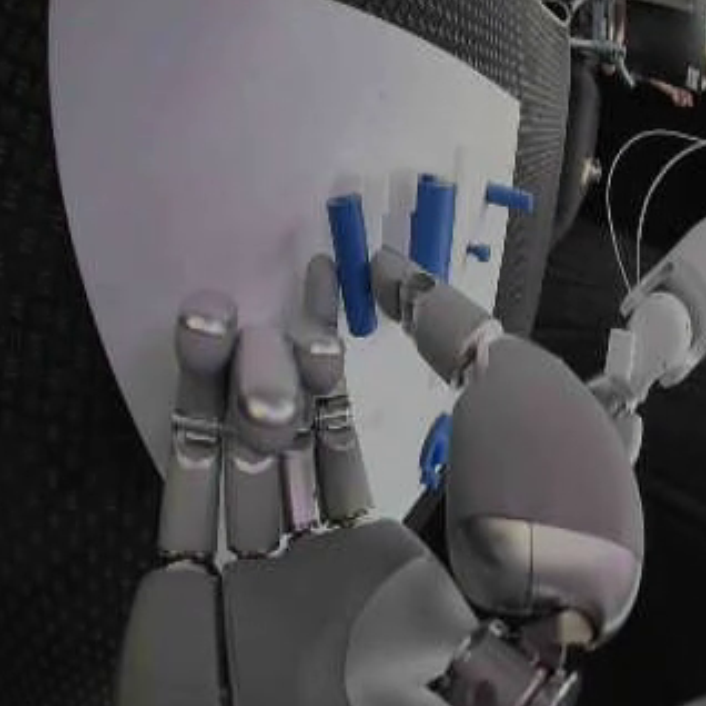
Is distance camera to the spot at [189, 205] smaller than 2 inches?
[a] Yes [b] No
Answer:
[b]
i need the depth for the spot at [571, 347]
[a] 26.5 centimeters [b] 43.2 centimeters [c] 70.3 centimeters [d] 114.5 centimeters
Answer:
[d]
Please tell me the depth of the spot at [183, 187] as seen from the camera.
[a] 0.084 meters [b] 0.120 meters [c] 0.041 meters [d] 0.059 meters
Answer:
[a]
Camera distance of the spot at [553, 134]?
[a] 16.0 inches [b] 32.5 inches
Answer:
[a]
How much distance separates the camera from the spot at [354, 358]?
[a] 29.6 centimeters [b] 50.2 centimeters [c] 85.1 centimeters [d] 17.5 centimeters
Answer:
[d]
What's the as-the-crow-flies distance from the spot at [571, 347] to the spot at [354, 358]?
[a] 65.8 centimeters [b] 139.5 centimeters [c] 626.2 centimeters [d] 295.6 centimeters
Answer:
[b]
